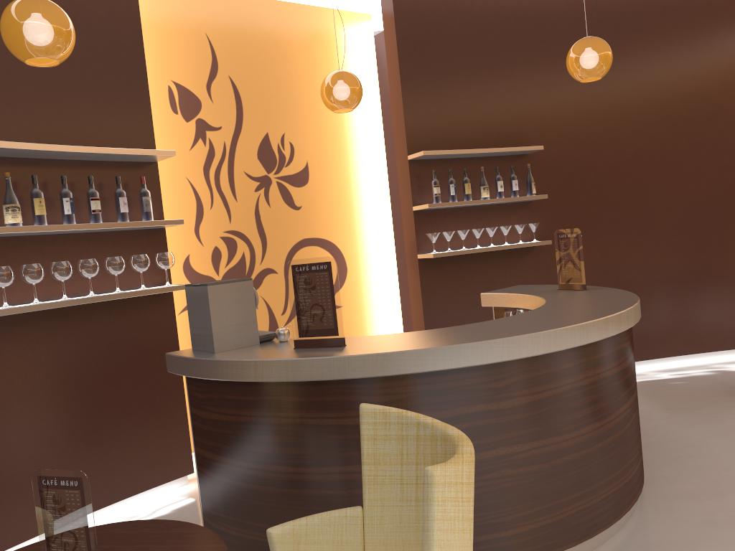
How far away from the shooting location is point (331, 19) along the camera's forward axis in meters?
6.03

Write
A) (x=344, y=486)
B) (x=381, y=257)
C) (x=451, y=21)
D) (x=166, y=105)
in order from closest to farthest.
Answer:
(x=344, y=486) < (x=166, y=105) < (x=451, y=21) < (x=381, y=257)

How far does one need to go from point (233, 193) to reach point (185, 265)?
0.75 metres

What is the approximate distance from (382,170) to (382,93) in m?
1.12

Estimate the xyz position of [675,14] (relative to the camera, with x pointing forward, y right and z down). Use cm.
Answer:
(628, 304, -258)

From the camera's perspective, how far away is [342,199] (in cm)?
606

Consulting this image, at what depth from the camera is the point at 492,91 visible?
5908 mm

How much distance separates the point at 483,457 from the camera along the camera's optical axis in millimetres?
2727

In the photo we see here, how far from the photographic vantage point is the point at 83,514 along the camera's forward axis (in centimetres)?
176

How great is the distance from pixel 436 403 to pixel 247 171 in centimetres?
343

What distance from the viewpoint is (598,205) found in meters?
6.25

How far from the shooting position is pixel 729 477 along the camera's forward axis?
12.0 ft

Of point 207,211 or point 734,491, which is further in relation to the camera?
point 207,211

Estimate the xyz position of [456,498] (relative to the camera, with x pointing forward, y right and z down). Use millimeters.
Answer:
(1535, 214, 537)

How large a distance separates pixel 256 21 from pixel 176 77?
0.94 meters

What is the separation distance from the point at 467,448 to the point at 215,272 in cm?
399

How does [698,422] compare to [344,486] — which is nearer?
[344,486]

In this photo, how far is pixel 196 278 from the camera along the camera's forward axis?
5.23 m

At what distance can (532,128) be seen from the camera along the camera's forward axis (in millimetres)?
6055

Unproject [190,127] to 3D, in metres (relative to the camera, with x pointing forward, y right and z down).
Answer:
(5.22, -1.45, -1.22)

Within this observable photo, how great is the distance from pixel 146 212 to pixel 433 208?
247cm

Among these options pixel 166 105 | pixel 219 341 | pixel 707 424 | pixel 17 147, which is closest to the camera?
pixel 219 341

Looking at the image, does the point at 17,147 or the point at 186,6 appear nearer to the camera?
the point at 17,147
